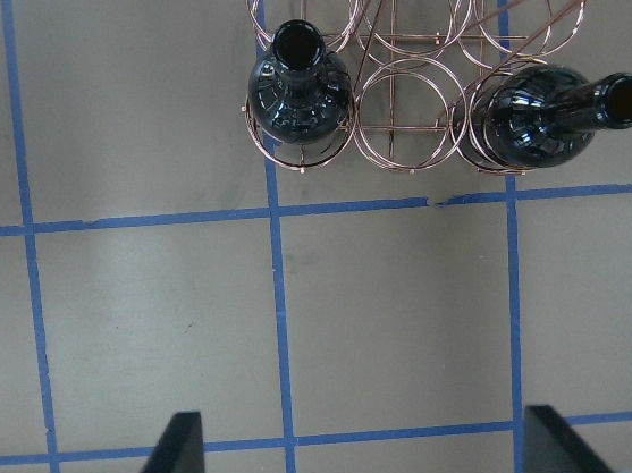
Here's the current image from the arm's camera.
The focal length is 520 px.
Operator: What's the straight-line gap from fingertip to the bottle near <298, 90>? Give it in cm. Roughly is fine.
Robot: 20cm
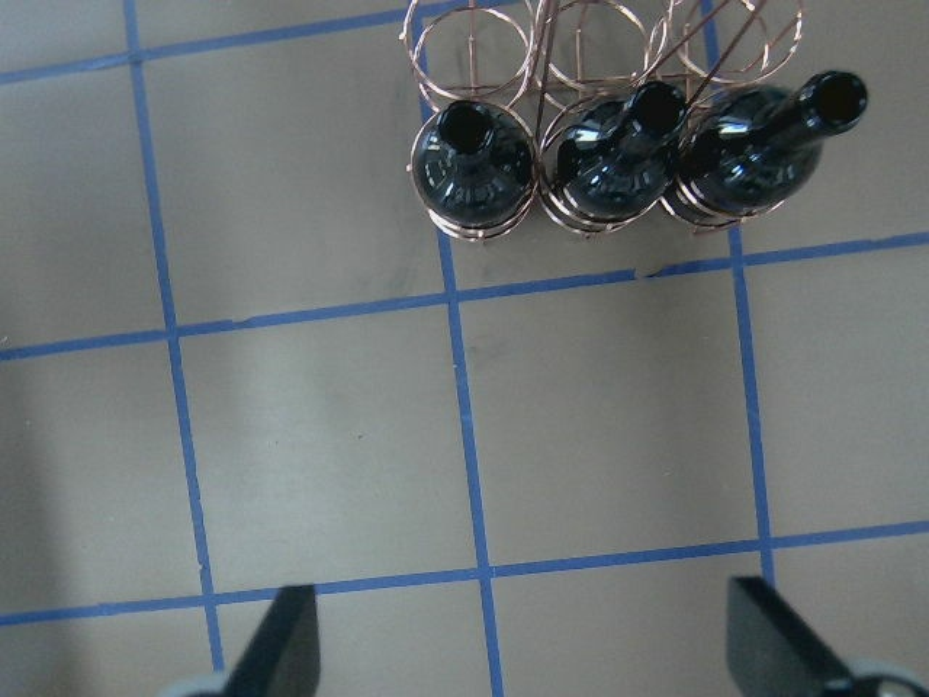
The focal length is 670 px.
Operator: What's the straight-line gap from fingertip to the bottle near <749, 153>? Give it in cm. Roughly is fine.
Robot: 31cm
